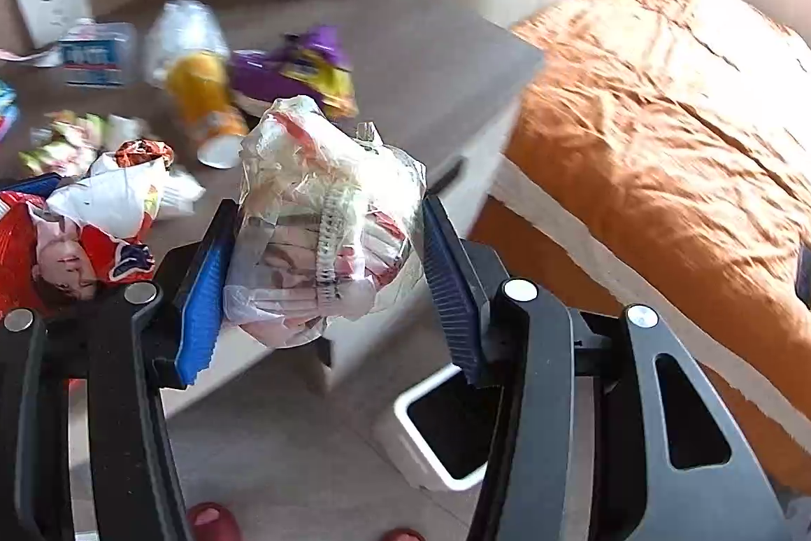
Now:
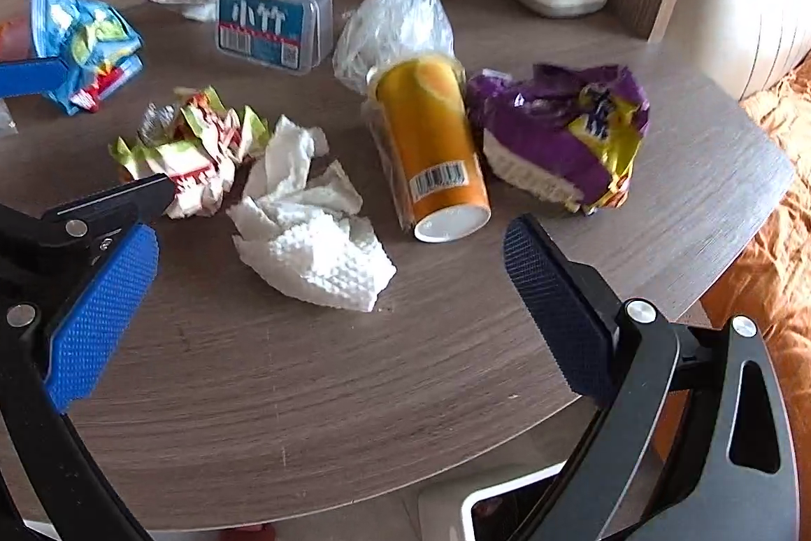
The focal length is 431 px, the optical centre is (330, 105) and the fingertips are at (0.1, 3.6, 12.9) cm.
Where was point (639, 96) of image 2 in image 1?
[326, 42]
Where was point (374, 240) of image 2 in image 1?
[184, 174]
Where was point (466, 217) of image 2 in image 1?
[233, 145]
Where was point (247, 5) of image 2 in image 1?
[79, 48]
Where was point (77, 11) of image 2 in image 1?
out of view
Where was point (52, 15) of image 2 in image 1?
out of view
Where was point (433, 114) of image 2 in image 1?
[201, 88]
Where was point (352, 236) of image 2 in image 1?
[170, 174]
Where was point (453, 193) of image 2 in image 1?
[218, 132]
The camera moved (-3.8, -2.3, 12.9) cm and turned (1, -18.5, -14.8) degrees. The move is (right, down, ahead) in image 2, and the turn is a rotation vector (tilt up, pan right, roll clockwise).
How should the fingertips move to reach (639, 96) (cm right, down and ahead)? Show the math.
Match in image 1: (326, 42)
Lens distortion: too large to triangulate
Depth ≈ 15.3 cm
Right of the camera ≈ 13.5 cm
Down from the camera ≈ -0.4 cm
Offset = (right, down, depth) − fingertips = (13.5, -0.4, 15.3) − (0.1, 3.6, 12.9) = (13.4, -4.0, 2.4) cm
Between the fingers? no
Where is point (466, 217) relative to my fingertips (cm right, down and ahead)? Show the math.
Match in image 1: (233, 145)
Lens distortion: too large to triangulate
Depth ≈ 18.4 cm
Right of the camera ≈ 6.2 cm
Down from the camera ≈ 5.0 cm
Offset = (right, down, depth) − fingertips = (6.2, 5.0, 18.4) − (0.1, 3.6, 12.9) = (6.1, 1.4, 5.5) cm
Between the fingers? no
